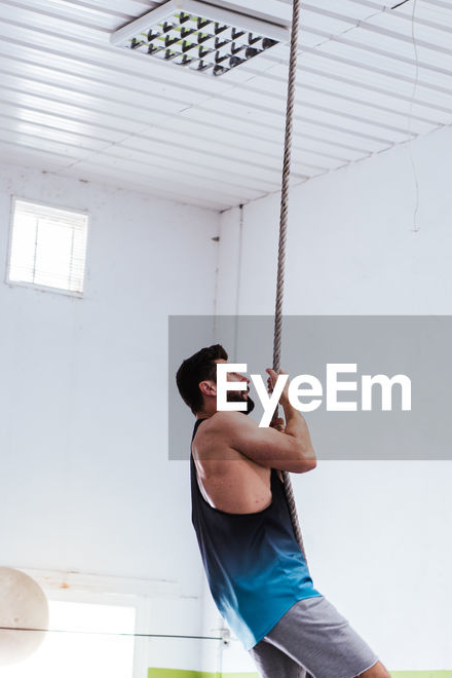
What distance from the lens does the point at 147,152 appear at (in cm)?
674

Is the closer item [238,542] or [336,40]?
[238,542]

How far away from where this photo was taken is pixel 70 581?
264 inches

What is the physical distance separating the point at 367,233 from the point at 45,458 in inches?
76.5

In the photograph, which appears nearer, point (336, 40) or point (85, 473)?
point (336, 40)

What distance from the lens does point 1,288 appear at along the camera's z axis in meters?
6.79

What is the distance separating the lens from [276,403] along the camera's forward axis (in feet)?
11.8

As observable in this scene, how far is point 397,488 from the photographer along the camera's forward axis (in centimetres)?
596

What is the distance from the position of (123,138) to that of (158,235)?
90cm

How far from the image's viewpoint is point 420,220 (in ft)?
20.0

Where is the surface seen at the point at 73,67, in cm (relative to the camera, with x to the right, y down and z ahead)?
(-64, -115, 581)

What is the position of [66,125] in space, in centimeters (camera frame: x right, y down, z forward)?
(-74, -100, 643)

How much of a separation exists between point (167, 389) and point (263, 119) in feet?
5.40

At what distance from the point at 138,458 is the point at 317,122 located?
2.02 metres

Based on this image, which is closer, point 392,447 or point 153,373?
point 392,447

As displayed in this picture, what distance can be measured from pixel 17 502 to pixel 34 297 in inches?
40.8

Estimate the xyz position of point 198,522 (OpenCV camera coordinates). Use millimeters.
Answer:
(-74, 496, 3658)

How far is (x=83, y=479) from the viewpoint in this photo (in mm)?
6864

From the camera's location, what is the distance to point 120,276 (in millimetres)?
7170

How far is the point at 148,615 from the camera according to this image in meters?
6.99

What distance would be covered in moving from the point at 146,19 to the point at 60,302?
204cm

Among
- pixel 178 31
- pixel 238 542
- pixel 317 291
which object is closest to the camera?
pixel 238 542

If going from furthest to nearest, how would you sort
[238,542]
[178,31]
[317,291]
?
[317,291], [178,31], [238,542]
